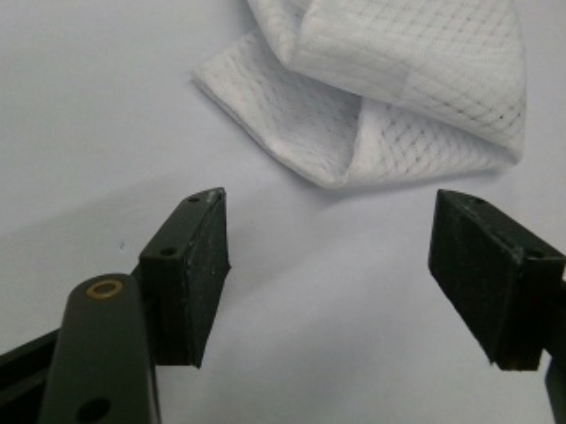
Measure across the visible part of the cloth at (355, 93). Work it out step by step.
Actual size ≈ 13.2 cm
Opposite edges: (207, 93), (524, 93)
Size in pixels = 524 - 207 = 317 px
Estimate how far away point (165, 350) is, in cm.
7.3
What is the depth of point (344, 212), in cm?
14.8
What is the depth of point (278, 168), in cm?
14.5
